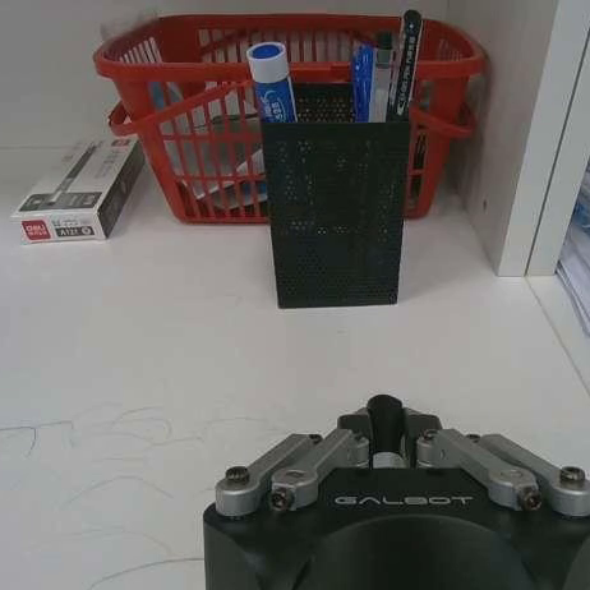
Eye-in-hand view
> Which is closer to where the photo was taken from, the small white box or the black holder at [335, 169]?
black holder
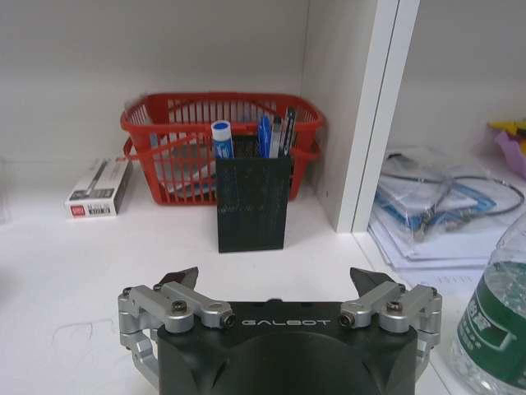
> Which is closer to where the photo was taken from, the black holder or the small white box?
black holder
